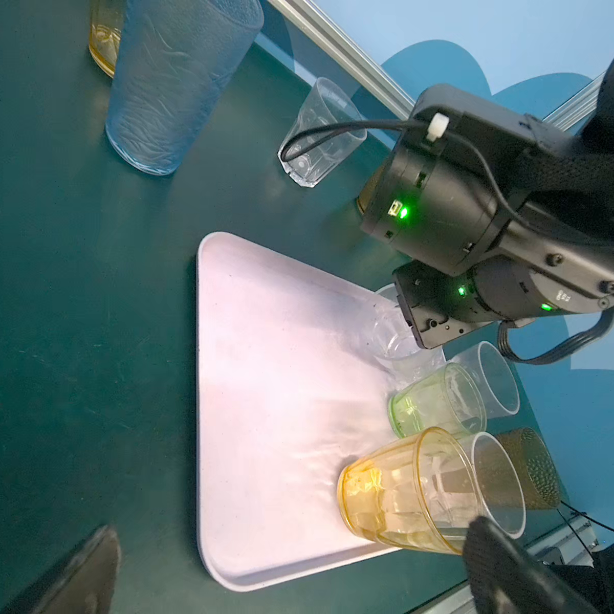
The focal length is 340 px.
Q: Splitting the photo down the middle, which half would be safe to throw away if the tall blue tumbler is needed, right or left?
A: Right.
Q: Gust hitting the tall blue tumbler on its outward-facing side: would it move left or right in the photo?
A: Right.
